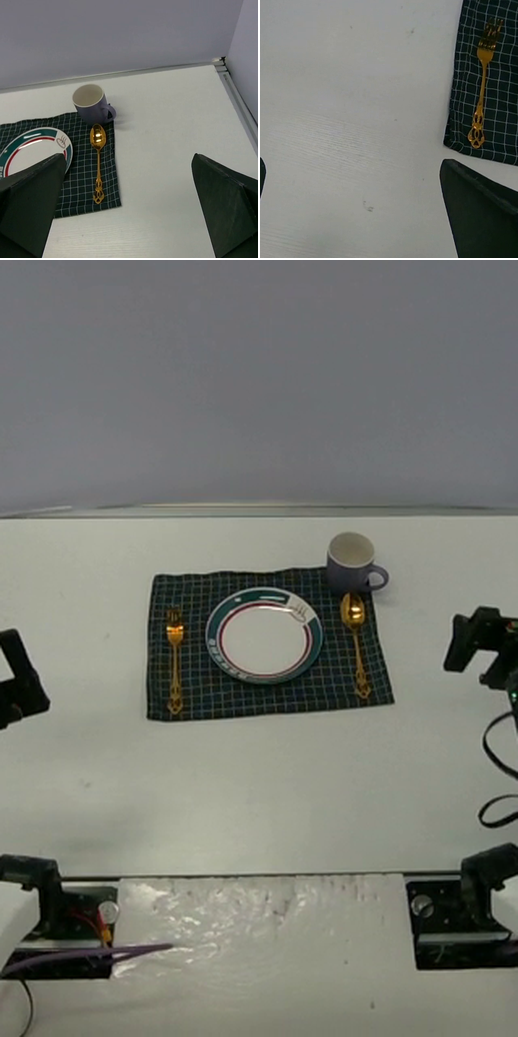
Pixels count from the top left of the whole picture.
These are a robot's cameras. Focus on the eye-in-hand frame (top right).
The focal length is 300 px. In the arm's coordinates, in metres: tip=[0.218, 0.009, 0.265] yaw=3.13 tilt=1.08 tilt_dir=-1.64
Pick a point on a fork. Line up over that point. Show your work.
Fork: pixel (485, 55)
Where the gripper would land: (338, 179)
Offset right in the picture ≈ 0.222 m
Offset up in the picture ≈ 0.189 m
Picture right, in the arm's axes = (cos(yaw), sin(yaw)) = (cos(3.13), sin(3.13)) = (-1.000, 0.012)
Picture up, in the arm's axes = (-sin(yaw), cos(yaw)) = (-0.012, -1.000)
Move = offset right * picture right + offset up * picture up = 0.222 * (-1.000, 0.012) + 0.189 * (-0.012, -1.000) = (-0.224, -0.186) m
Goal = tip + move = (0.218, 0.009) + (-0.224, -0.186) = (-0.006, -0.177) m
Length of the move = sqrt((-0.224)^2 + (-0.186)^2) = 0.291 m
Already lined up (within 0.02 m)? 0.291 >= 0.02, so no
